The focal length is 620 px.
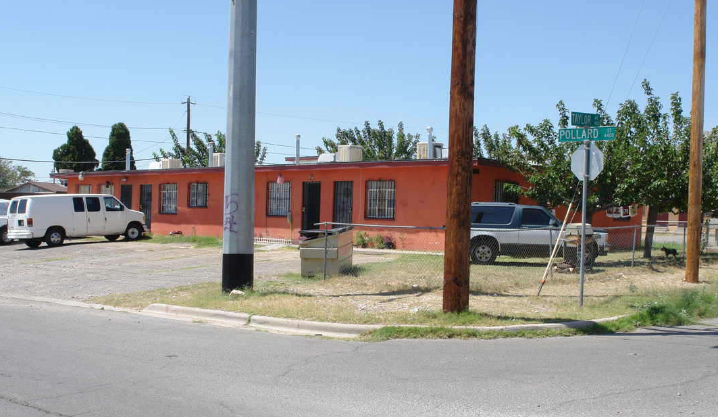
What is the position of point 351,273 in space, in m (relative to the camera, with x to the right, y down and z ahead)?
(-0.17, 1.46, 13.98)

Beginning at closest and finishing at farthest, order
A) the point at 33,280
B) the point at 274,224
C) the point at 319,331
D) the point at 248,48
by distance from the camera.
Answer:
the point at 319,331 → the point at 248,48 → the point at 33,280 → the point at 274,224

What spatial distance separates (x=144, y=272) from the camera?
15160 mm

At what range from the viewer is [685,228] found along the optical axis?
19.4 meters

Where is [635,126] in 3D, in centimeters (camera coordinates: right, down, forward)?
(821, -243, 1844)

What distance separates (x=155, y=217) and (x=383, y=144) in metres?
21.6

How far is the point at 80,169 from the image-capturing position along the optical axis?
55932 mm

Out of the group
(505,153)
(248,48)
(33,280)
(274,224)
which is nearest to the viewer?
(248,48)

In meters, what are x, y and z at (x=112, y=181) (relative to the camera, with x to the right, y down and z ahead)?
(-12.30, -1.35, 30.74)

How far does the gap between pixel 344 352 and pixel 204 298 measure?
4346mm

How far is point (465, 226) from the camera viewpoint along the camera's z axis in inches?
360

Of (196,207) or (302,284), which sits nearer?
(302,284)

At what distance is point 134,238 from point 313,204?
7.68 metres

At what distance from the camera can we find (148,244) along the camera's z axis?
74.7 feet

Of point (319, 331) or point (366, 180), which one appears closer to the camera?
point (319, 331)

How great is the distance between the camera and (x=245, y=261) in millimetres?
11430

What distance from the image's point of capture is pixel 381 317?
933 cm

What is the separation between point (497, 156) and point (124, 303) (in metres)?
12.9

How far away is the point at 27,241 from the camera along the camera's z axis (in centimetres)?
2250

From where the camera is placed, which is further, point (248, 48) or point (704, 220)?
point (704, 220)

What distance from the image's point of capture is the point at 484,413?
520 centimetres

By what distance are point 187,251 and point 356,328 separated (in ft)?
42.7

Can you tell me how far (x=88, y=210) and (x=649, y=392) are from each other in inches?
870
